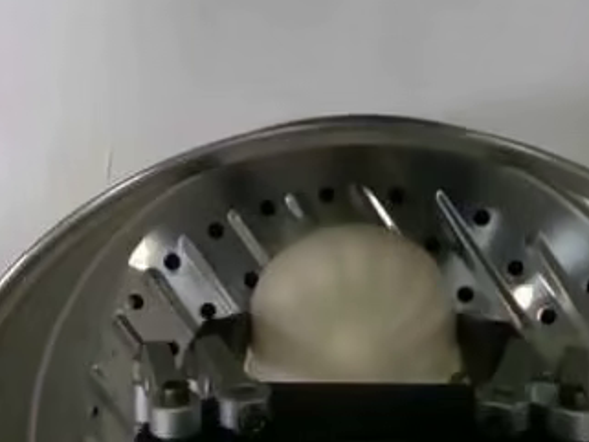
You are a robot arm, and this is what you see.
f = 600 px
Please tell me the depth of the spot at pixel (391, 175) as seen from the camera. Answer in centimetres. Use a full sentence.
The spot at pixel (391, 175) appears at a camera distance of 24.1 cm.
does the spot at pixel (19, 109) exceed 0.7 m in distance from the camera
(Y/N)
N.
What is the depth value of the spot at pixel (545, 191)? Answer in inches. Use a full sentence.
The spot at pixel (545, 191) appears at a camera distance of 9.2 in.
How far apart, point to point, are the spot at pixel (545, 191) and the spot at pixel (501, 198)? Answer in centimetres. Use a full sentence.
A straight line from the spot at pixel (545, 191) to the spot at pixel (501, 198) would be 1.7 cm long.
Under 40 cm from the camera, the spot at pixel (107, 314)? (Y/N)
Y.
